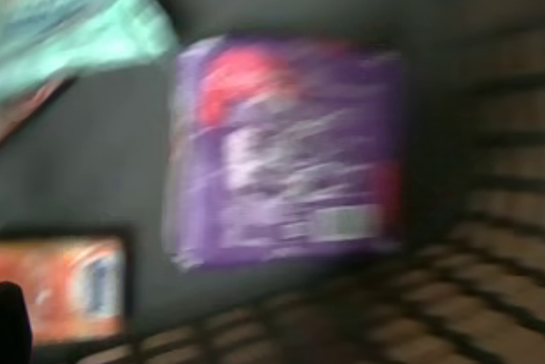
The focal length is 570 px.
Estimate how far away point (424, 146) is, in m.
0.395
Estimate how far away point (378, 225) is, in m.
0.331
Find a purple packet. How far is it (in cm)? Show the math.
Location: (282, 187)
Edges: (281, 258), (285, 41)
Apparent size = sqrt((285 - 281)**2 + (258 - 41)**2) = 217 px
True size ~ 11.9 cm
Distance from the camera = focal length * true size / apparent size = 570 * 11.9 / 217 = 31.3 cm
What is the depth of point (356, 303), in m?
0.322
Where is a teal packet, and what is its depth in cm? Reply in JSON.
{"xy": [36, 20], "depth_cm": 28.3}
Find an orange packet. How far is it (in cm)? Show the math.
Location: (67, 271)
Edges: (45, 239), (48, 341)
Apparent size = sqrt((48 - 45)**2 + (341 - 239)**2) = 102 px
True size ~ 5.3 cm
Distance from the camera = focal length * true size / apparent size = 570 * 5.3 / 102 = 29.6 cm
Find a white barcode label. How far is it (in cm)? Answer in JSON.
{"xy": [345, 222], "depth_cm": 32.3}
